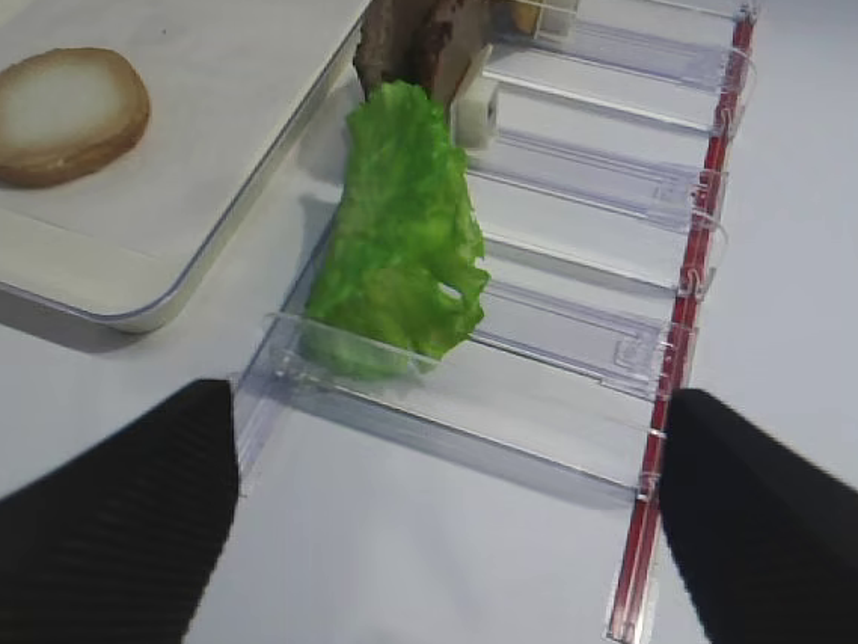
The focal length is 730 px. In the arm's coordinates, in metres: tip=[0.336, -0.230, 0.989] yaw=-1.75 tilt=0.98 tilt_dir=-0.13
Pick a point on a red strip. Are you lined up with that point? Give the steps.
Red strip: pixel (644, 525)
Where the gripper would land if it went straight down: (486, 622)
Gap right in the image ≈ 0.065 m
Gap up in the image ≈ 0.035 m
Image right, in the arm's axes = (cos(yaw), sin(yaw)) = (cos(-1.75), sin(-1.75)) = (-0.178, -0.984)
Image up, in the arm's axes = (-sin(yaw), cos(yaw)) = (0.984, -0.178)
Move = gap right × image right + gap up × image up = 0.065 × (-0.178, -0.984) + 0.035 × (0.984, -0.178) = (0.023, -0.070) m
Target = tip + move = (0.336, -0.230) + (0.023, -0.070) = (0.359, -0.300) m
Length of the move = √(0.023² + (-0.070)²) = 0.074 m
Lined up (within 0.02 m)? 0.074 ≥ 0.02, so no
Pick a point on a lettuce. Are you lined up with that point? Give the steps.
Lettuce: pixel (400, 284)
Where the gripper would land if it went straight down: (486, 622)
Gap right in the image ≈ -0.032 m
Gap up in the image ≈ 0.119 m
Image right, in the arm's axes = (cos(yaw), sin(yaw)) = (cos(-1.75), sin(-1.75)) = (-0.178, -0.984)
Image up, in the arm's axes = (-sin(yaw), cos(yaw)) = (0.984, -0.178)
Move = gap right × image right + gap up × image up = -0.032 × (-0.178, -0.984) + 0.119 × (0.984, -0.178) = (0.123, 0.010) m
Target = tip + move = (0.336, -0.230) + (0.123, 0.010) = (0.459, -0.220) m
Length of the move = √(0.123² + 0.010²) = 0.123 m
Lined up (within 0.02 m)? 0.123 ≥ 0.02, so no
